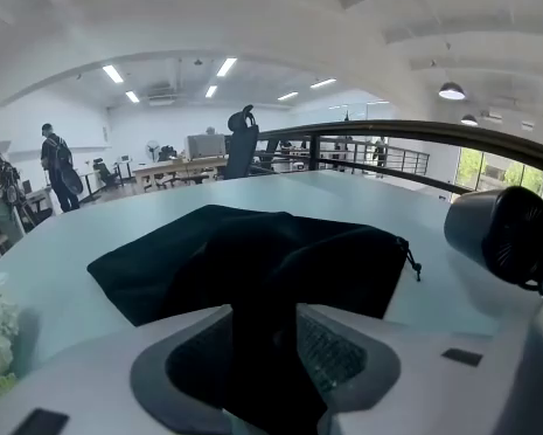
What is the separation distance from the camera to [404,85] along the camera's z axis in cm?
342.9

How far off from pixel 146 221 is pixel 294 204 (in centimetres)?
31.5

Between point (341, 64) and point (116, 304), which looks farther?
point (341, 64)

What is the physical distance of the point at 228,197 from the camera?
445 millimetres

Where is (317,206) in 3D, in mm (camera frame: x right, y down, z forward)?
(99, -24, 379)

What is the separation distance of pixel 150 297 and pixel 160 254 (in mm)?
91

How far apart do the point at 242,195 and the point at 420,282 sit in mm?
401

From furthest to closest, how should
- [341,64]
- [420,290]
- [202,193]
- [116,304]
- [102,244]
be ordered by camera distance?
[341,64], [202,193], [102,244], [420,290], [116,304]

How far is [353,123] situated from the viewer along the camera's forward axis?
0.83m

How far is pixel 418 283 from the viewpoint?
0.15m

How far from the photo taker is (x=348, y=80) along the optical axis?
2750 millimetres

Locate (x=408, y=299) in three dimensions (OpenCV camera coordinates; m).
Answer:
(0.131, 0.077, 0.137)

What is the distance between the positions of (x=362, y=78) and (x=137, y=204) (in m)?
4.32

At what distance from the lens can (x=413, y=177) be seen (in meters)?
0.65

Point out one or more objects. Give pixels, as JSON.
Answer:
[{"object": "black cloth", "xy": [263, 274]}]

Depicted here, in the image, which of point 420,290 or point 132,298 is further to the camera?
point 420,290

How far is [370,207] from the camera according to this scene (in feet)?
1.24

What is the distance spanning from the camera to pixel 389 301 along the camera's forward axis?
5.19 inches
